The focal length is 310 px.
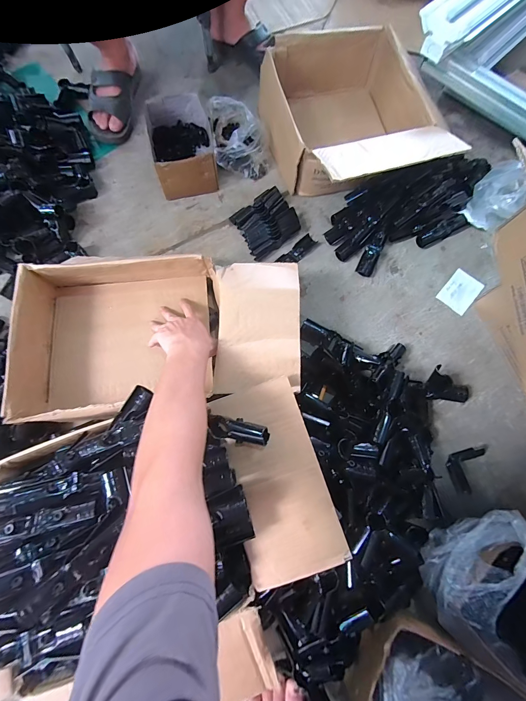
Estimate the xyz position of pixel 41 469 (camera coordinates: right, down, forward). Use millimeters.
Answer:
(-318, 171, 442)

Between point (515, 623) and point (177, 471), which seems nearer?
point (177, 471)

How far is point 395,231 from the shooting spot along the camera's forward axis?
0.682 metres

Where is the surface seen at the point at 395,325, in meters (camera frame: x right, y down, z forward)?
(0.283, -0.053, 0.657)

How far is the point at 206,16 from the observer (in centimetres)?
73.2

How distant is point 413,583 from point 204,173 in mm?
882

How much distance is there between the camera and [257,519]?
42.7 cm

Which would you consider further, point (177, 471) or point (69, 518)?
point (69, 518)

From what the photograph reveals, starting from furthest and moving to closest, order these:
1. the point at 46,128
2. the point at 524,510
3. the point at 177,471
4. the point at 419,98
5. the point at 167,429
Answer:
the point at 46,128
the point at 419,98
the point at 524,510
the point at 167,429
the point at 177,471

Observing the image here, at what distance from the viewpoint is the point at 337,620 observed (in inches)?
17.48

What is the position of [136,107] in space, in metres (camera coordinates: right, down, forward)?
(-0.342, -0.655, 0.829)

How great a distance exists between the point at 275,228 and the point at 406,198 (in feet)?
0.946

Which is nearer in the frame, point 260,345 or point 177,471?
point 177,471

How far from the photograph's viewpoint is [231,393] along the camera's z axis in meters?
0.477

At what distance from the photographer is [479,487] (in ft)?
1.861

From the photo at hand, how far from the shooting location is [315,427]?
0.536m

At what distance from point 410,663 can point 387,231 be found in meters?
0.749

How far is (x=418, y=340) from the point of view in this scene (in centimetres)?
65.2

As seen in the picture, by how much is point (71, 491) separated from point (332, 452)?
37.2 centimetres

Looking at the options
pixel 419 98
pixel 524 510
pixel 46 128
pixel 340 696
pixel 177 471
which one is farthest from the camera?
pixel 46 128

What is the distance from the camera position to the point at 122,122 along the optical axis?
0.773 meters

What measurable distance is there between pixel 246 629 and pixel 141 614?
0.297 metres

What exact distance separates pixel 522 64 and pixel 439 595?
1317mm
